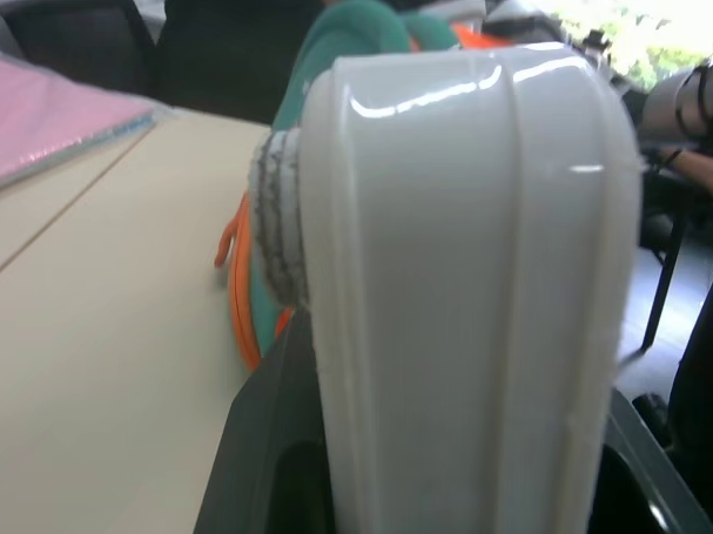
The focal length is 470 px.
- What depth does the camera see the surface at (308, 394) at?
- Approximately 6.4 centimeters.
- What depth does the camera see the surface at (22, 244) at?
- Approximately 35.8 centimeters.
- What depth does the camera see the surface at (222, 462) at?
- Approximately 5.9 centimeters.
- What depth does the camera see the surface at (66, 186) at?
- Approximately 42.4 centimeters.
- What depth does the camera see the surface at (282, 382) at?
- Approximately 6.5 centimeters.
